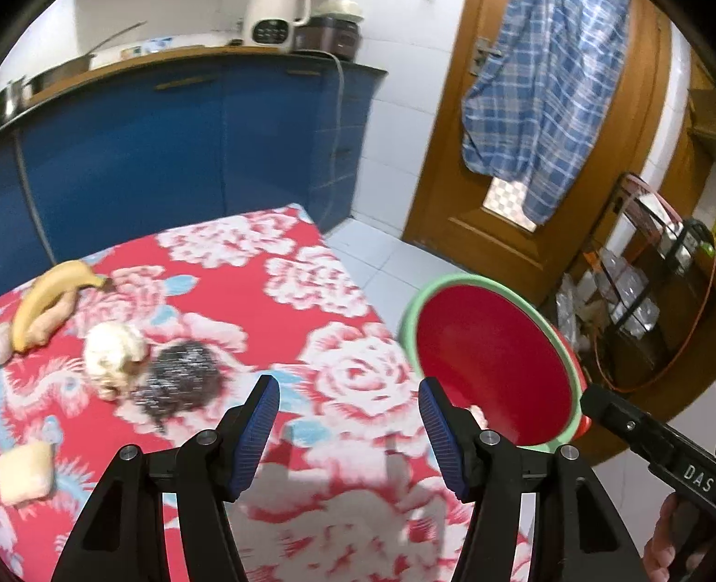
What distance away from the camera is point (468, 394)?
0.47 m

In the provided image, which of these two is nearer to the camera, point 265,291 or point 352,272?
point 265,291

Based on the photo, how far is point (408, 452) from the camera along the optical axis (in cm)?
17.6

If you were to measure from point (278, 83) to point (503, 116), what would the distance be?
0.80 m

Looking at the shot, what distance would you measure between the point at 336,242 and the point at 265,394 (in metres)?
1.22

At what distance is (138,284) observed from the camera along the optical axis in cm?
24.0

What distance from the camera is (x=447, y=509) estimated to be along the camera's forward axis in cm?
14.6

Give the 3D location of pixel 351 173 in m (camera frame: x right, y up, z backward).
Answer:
(-0.028, 0.539, -1.233)

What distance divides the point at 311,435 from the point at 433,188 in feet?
3.89

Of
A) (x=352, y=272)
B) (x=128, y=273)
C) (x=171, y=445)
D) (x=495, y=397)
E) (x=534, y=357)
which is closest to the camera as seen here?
(x=171, y=445)

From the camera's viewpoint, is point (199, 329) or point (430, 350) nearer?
point (199, 329)

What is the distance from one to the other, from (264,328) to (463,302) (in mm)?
265

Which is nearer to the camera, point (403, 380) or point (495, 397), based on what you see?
point (403, 380)

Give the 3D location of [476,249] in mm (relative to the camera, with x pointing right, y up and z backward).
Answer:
(545, 195, -1225)

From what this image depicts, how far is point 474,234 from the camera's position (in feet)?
3.91

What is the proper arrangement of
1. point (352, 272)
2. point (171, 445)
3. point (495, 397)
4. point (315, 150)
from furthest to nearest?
point (352, 272) → point (315, 150) → point (495, 397) → point (171, 445)

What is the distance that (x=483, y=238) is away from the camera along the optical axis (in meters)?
1.18

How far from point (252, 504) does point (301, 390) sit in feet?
0.30

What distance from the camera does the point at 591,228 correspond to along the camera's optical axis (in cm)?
65.3

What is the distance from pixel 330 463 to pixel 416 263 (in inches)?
46.93

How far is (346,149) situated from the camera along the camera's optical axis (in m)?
1.09

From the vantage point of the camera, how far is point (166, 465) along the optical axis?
59 mm

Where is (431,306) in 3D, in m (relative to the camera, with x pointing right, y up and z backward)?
(0.090, -0.019, -0.343)
